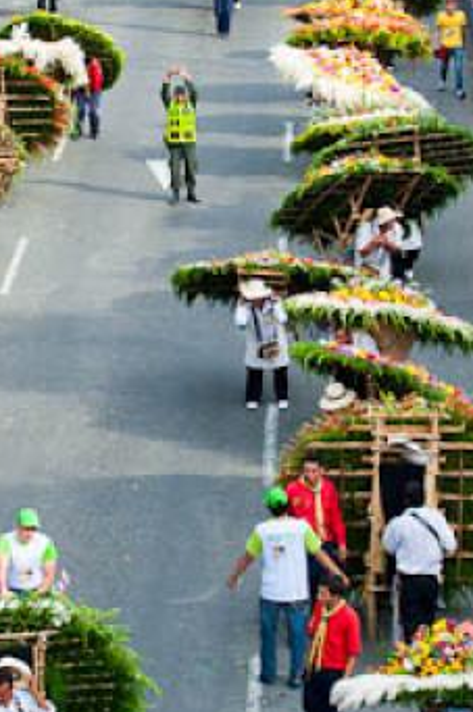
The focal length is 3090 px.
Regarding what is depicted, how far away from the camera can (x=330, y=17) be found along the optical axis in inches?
1543

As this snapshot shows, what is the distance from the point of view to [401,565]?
22386 mm

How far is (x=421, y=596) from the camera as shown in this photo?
22453 mm

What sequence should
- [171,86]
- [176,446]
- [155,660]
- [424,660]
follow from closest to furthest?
1. [424,660]
2. [155,660]
3. [176,446]
4. [171,86]

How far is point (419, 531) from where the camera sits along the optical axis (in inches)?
878

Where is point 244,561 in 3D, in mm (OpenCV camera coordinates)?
(59, 1463, 22043)

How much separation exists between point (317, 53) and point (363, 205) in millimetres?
6562

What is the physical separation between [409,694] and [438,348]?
11.8 metres

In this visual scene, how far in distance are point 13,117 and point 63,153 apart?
3778 millimetres

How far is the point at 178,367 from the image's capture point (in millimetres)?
30266

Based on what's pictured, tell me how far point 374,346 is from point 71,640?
800 centimetres

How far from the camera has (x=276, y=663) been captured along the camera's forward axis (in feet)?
74.1

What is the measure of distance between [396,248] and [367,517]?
6903 millimetres

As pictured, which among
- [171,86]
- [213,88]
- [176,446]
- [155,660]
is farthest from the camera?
[213,88]

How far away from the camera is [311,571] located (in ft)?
72.7

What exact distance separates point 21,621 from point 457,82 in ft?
73.8

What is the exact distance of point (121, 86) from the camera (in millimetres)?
42869

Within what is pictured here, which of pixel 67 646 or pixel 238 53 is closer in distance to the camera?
pixel 67 646

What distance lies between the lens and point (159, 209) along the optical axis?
119ft

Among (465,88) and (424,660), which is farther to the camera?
(465,88)

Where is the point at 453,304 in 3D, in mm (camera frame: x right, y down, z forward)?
(2252, -531, 32118)

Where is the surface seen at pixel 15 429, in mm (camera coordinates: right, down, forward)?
(-2026, 678, 28320)

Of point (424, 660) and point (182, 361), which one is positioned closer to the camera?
point (424, 660)
